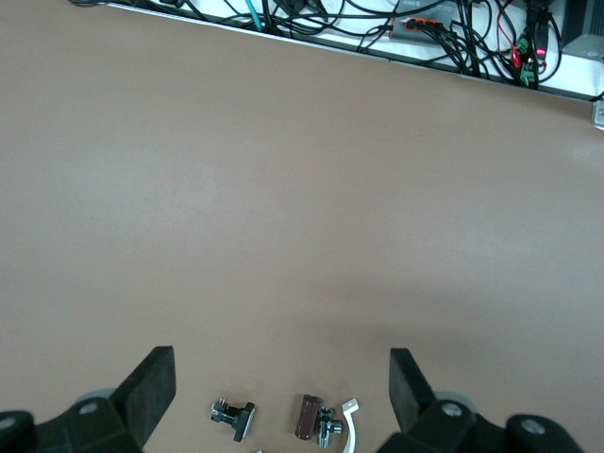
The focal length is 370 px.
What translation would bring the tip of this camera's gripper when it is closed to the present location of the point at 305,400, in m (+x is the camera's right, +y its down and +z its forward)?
(0.011, 0.212, 0.423)

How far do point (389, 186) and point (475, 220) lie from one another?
161 millimetres

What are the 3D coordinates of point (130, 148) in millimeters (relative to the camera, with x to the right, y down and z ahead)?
(-284, -133, 592)

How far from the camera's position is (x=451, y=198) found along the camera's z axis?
2.051 feet

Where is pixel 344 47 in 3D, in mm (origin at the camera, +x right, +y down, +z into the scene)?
(69, -317, 630)

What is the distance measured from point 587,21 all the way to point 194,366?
0.87 meters

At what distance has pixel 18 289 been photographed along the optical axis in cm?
57.5

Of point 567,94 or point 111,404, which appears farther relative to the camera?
point 567,94

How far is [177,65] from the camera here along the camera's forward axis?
600 mm

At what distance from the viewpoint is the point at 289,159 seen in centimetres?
60.9

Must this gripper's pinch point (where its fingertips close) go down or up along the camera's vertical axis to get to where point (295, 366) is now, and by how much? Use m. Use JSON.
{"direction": "down", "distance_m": 0.162}

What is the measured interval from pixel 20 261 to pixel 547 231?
0.88 metres

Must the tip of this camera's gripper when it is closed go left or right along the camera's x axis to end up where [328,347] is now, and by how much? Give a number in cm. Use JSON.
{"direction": "right", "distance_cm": 5.0}

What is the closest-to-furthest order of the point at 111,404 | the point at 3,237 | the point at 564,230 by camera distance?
1. the point at 111,404
2. the point at 3,237
3. the point at 564,230

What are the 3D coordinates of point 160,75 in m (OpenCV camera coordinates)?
(-0.237, -0.256, 0.598)

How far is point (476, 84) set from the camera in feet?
2.08

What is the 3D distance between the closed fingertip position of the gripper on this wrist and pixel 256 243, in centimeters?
44.5

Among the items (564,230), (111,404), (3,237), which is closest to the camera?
(111,404)

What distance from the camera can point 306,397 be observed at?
0.59m

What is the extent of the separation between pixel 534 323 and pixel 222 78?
0.68 m

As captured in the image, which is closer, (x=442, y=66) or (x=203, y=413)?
(x=203, y=413)

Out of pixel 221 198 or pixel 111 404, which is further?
pixel 221 198

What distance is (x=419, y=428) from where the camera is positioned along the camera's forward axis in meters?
0.10

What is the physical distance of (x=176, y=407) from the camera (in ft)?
1.93

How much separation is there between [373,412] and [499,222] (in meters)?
0.39

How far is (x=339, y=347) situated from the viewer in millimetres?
607

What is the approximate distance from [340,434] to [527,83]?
0.69m
